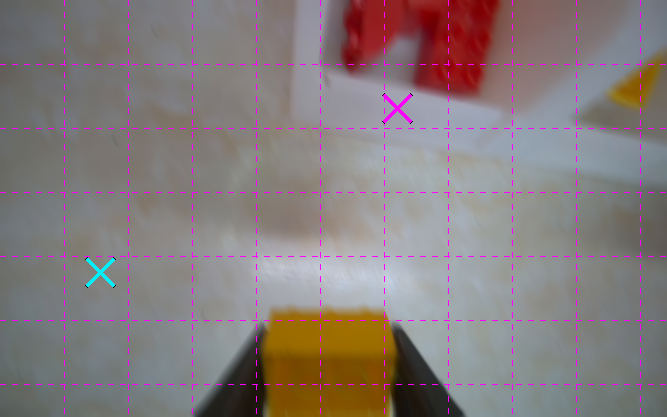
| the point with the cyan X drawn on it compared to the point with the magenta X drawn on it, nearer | point with the magenta X drawn on it |
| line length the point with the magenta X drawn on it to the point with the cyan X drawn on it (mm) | 199 |
